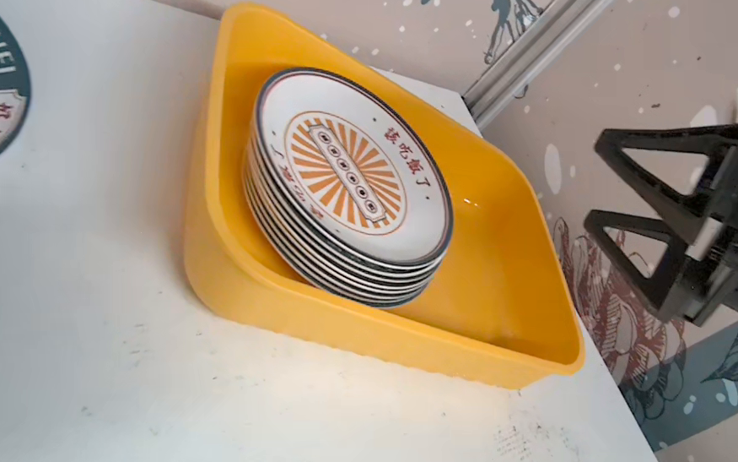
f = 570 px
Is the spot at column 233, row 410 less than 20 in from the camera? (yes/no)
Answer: Yes
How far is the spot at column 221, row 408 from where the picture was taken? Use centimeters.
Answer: Approximately 34.3 cm.
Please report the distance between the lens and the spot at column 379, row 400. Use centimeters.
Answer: Roughly 41.5 cm.
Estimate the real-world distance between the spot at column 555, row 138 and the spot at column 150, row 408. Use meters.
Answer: About 0.620 m.
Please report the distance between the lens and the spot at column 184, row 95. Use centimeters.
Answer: I'd say 46.5 cm.
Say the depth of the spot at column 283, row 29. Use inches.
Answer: Looks like 18.6 in.
